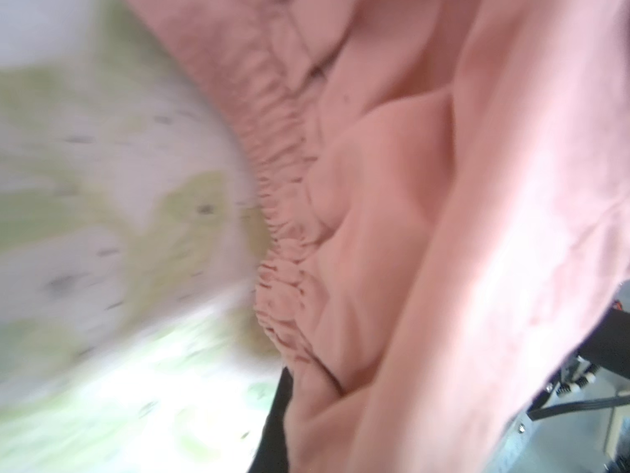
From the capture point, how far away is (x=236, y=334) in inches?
5.06

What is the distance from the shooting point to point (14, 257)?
84 mm

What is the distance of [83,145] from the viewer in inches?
3.41

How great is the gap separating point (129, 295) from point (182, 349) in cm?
3.1

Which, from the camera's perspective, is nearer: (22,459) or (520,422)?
(22,459)

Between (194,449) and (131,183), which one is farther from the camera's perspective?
(194,449)

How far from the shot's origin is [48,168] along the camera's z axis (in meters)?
0.084

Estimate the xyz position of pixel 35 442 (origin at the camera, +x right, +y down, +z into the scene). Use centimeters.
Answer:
(-9.8, 6.8, 9.7)

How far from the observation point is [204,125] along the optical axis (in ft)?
0.337

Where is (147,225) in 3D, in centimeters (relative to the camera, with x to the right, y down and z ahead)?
(-6.2, -0.4, 10.1)

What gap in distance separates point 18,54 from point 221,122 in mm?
58

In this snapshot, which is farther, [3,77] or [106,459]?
[106,459]

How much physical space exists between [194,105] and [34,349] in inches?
3.73

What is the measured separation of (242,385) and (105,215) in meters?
0.092

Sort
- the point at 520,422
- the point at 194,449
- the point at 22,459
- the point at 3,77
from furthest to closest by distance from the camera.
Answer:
the point at 520,422 → the point at 194,449 → the point at 22,459 → the point at 3,77

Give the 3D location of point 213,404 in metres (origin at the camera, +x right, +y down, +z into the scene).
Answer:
(-0.047, 0.072, 0.130)

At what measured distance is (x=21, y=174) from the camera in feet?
0.266

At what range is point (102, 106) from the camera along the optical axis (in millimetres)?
87

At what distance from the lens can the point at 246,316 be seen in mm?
129

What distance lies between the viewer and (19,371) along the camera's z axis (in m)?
0.091

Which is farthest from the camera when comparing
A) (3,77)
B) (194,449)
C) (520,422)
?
(520,422)

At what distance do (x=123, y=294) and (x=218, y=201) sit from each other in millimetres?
47

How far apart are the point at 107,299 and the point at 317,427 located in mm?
84
